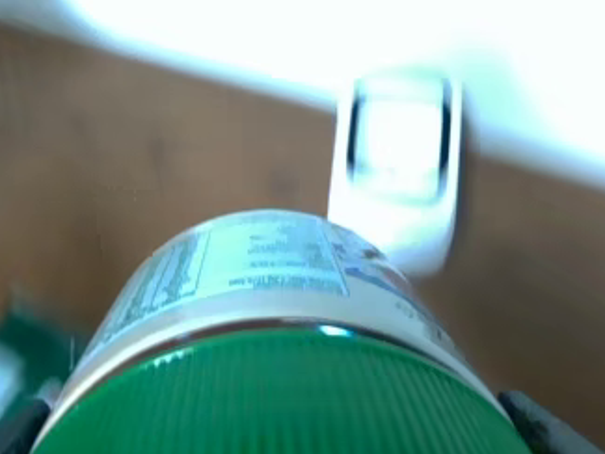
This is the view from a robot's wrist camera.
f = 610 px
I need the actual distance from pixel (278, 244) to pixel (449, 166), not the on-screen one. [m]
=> approx. 0.359 m
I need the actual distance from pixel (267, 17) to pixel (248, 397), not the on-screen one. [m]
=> approx. 0.489 m
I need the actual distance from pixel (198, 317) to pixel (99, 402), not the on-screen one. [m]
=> approx. 0.016 m
